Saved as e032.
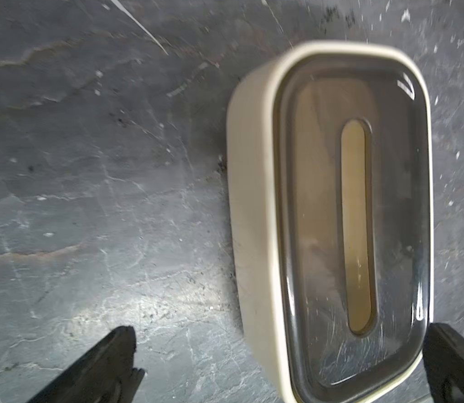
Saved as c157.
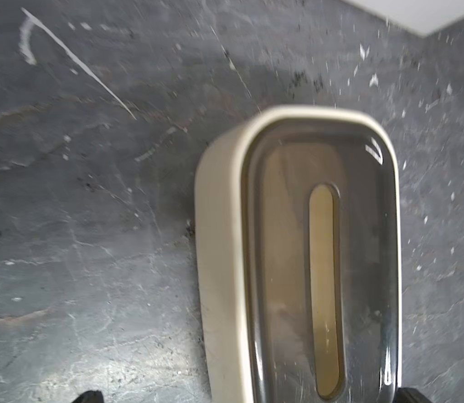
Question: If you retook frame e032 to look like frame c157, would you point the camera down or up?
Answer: Up

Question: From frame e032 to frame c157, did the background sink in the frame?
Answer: Yes

